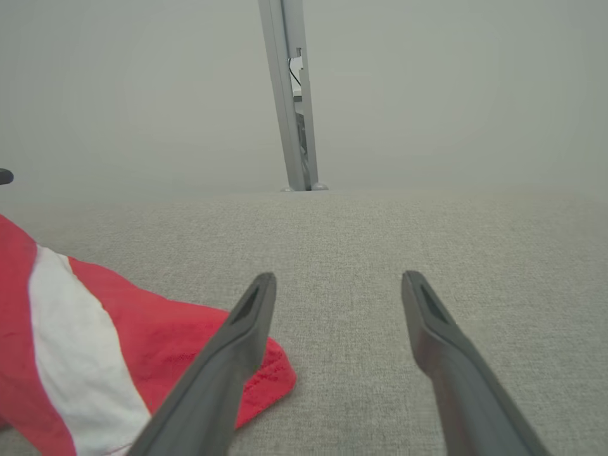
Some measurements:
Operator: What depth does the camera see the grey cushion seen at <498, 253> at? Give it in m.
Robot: 0.252
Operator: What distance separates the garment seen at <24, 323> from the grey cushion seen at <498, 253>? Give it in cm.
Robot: 31.8
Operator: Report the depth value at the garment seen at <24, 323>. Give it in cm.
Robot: 15.5
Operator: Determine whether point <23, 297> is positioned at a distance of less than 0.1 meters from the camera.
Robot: no
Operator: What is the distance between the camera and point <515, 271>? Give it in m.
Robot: 0.230
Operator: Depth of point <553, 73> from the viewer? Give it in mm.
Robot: 555
